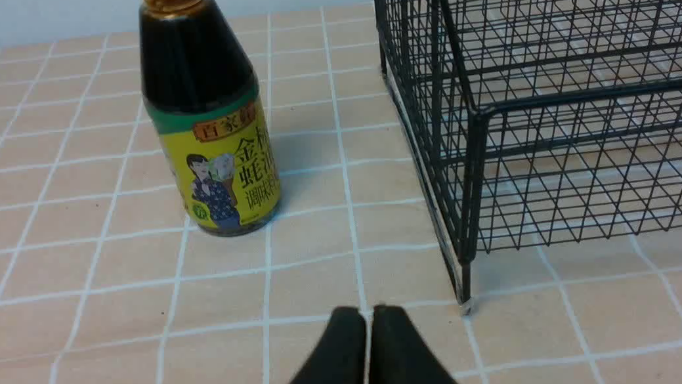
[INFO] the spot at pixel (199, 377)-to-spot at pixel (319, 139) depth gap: 0.139 m
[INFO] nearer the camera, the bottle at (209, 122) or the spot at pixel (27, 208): the bottle at (209, 122)
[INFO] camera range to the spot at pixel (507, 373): 0.269 m
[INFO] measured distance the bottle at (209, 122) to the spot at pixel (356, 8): 0.322 m
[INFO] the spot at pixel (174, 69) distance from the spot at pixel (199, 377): 0.146 m
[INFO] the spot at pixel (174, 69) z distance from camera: 0.282 m
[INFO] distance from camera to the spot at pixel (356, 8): 0.574 m
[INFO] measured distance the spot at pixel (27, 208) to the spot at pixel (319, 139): 0.195 m
